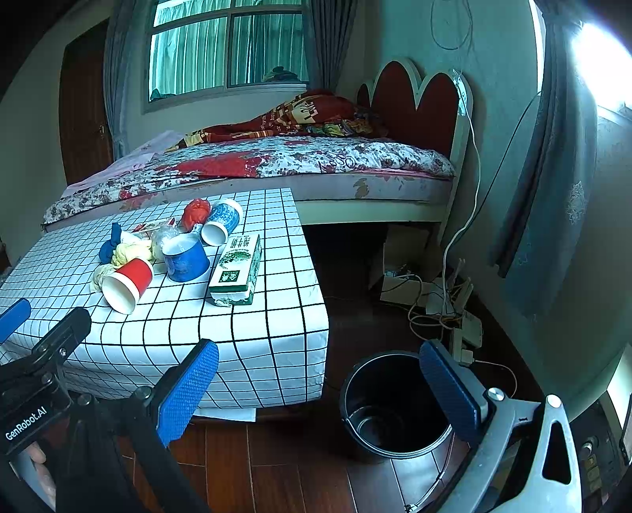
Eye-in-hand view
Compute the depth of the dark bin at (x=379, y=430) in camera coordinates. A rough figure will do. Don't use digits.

Fifty-three centimetres.

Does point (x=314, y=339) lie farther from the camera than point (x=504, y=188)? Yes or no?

No.

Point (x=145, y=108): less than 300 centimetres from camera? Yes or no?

Yes.

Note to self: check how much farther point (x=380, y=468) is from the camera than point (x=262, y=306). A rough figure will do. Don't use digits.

Fourteen centimetres.

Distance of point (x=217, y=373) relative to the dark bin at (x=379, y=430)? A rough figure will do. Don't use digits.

Forty-six centimetres.

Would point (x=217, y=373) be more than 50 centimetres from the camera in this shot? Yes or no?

No.

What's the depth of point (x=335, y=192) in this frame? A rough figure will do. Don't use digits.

Eighty-one centimetres.

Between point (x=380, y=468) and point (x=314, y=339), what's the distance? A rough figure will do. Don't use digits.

Forty-six centimetres.

